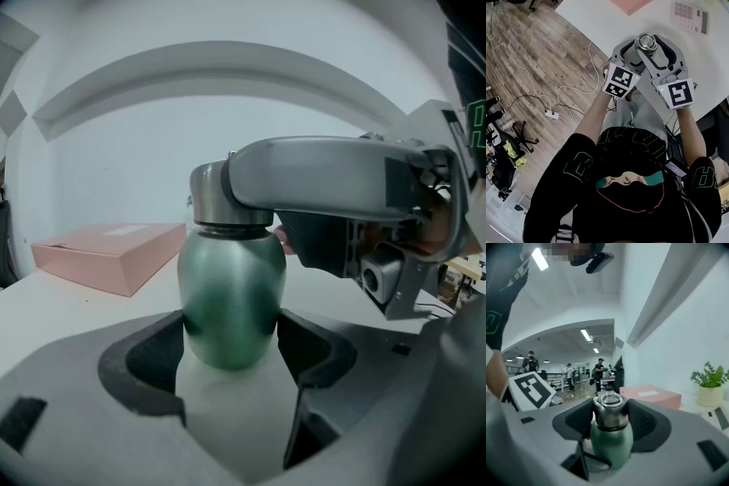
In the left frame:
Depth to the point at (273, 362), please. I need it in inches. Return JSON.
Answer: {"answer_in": 3.6}
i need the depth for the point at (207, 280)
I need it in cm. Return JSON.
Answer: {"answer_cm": 6.2}
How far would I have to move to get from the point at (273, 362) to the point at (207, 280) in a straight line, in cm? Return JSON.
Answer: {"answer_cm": 9.0}
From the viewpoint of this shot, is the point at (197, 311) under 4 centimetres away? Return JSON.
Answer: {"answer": false}
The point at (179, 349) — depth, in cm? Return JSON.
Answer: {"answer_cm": 6.8}
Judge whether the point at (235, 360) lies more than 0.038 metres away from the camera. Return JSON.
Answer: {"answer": true}
